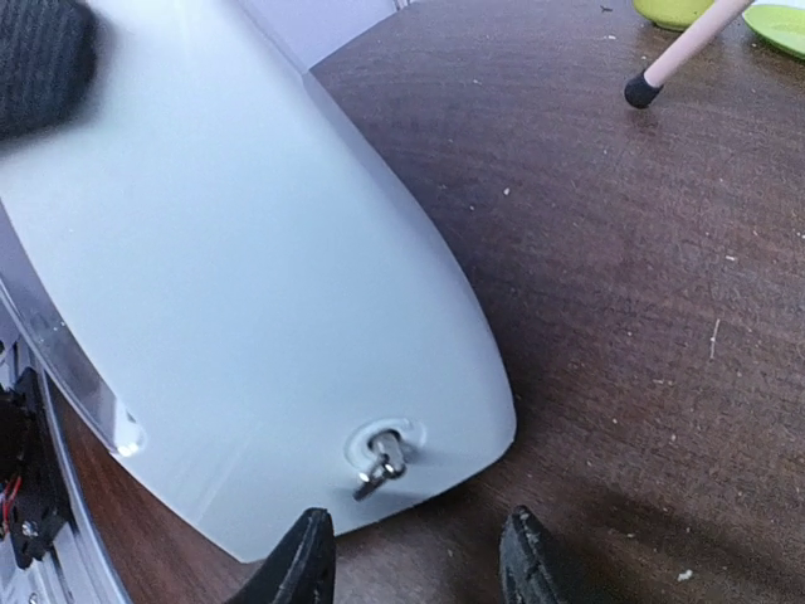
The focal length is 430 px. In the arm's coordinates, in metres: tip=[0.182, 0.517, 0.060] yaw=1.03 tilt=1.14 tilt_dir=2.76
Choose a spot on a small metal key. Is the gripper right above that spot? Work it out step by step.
Small metal key: at (390, 466)
Where the gripper would land: (462, 547)
Error right in the image ~ -0.002 m
Error up in the image ~ 0.014 m
Image right, in the arm's axes = (cos(yaw), sin(yaw)) = (cos(1.03), sin(1.03)) = (0.515, 0.857)
Image up, in the arm's axes = (-sin(yaw), cos(yaw)) = (-0.857, 0.515)
Move = error right * image right + error up * image up = -0.002 * (0.515, 0.857) + 0.014 * (-0.857, 0.515) = (-0.013, 0.005) m
Target = tip + move = (0.182, 0.517) + (-0.013, 0.005) = (0.169, 0.522) m
Distance to move = sqrt((-0.013)**2 + 0.005**2) = 0.014 m
Lined up (within 0.02 m)? 0.014 < 0.02, so yes
